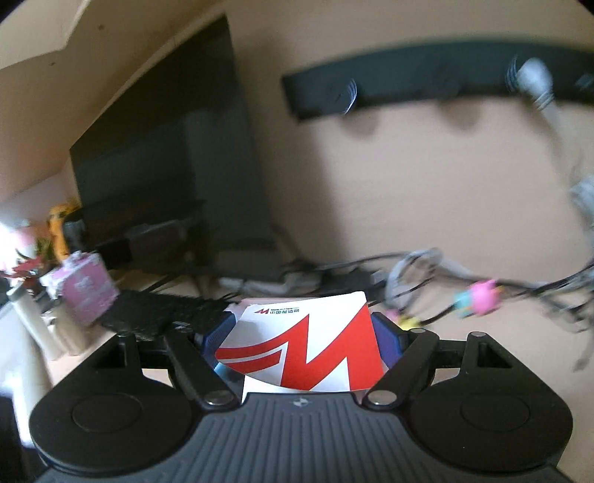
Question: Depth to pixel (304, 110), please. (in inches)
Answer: Approx. 15.2 inches.

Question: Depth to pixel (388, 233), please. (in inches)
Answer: Approx. 17.0 inches.

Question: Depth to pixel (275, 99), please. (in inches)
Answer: Approx. 15.9 inches.

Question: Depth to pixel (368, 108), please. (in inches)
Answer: Approx. 13.8 inches.

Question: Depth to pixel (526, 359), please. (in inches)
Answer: Approx. 9.7 inches.

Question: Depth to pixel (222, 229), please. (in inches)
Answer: Approx. 16.7 inches.

